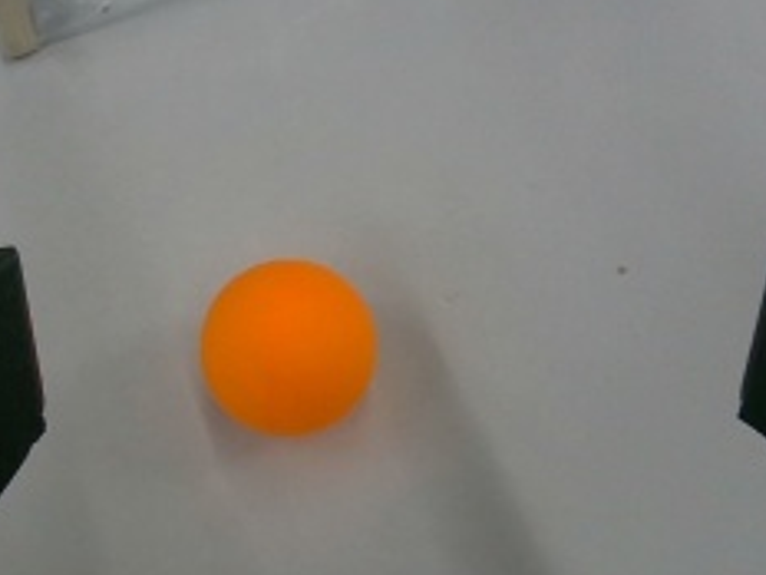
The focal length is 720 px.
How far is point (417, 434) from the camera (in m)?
0.176
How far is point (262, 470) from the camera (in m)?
0.173
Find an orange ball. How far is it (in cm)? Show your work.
Location: (288, 348)
Edges: (288, 262), (288, 434)
Apparent size = 434 − 262 = 172 px
Actual size ≈ 3.7 cm
Distance from the camera = focal length × actual size ÷ apparent size = 720 × 3.7 ÷ 172 = 15.5 cm
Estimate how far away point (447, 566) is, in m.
0.163
